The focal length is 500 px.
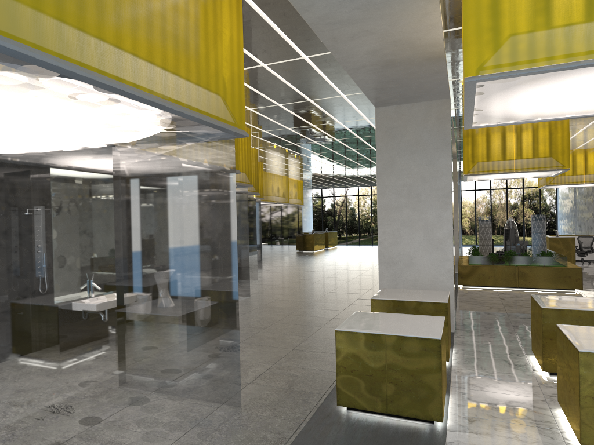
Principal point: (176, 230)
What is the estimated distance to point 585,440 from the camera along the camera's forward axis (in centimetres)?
544

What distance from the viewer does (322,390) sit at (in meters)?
7.67

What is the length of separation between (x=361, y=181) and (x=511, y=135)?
26.1 meters

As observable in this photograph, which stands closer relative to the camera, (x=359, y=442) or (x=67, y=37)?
(x=67, y=37)

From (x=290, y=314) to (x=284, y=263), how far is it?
16.8 meters

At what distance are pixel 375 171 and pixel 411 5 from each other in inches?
1181

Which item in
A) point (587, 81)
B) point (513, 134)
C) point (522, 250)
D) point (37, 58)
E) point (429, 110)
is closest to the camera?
point (37, 58)

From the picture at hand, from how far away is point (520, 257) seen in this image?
1777 cm

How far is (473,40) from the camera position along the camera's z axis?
5.37 meters

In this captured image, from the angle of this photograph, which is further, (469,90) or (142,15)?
(469,90)

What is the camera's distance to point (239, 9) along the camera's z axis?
6.93m

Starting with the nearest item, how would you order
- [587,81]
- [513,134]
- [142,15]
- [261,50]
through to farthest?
[142,15]
[587,81]
[261,50]
[513,134]

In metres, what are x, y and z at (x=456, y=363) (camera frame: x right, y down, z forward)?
(5.06, 2.41, 8.97)

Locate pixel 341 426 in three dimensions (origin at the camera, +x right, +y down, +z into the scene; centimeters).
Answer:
(210, 252, 633)

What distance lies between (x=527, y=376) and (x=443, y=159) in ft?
17.0

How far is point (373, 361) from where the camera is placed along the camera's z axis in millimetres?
6533

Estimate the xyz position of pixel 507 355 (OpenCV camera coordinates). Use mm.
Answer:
(6255, 2380, 9381)

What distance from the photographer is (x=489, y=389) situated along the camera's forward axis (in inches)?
299

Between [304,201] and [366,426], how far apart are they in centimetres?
4473

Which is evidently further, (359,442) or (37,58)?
(359,442)

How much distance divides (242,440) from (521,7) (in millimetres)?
5681

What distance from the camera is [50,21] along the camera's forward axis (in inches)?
147

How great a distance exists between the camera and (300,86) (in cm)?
1195
